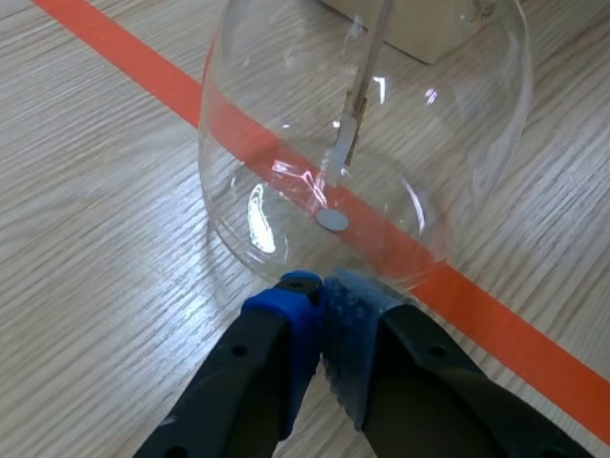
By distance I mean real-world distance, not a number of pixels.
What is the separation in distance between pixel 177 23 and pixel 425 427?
23.4 cm

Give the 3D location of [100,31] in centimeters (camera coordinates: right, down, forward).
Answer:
(-9.6, -9.2, 25.1)

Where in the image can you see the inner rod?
(365,80)

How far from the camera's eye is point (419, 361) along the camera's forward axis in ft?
0.287

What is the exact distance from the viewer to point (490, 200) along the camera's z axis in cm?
21.9

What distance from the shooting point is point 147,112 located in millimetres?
223

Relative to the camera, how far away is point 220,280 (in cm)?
18.0

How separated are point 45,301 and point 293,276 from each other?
92 mm

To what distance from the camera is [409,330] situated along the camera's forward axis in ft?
0.316

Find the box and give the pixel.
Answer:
[439, 12]

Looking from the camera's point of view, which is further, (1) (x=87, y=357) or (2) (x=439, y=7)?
(2) (x=439, y=7)

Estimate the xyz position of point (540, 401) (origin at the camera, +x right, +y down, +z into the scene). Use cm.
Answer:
(7.5, 5.5, 16.8)

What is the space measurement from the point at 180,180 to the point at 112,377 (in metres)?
0.080

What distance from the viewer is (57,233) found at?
0.183 m

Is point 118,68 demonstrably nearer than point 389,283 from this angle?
No

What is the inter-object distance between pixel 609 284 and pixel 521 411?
5.91 inches

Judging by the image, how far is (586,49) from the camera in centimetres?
29.2

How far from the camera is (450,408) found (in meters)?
0.079
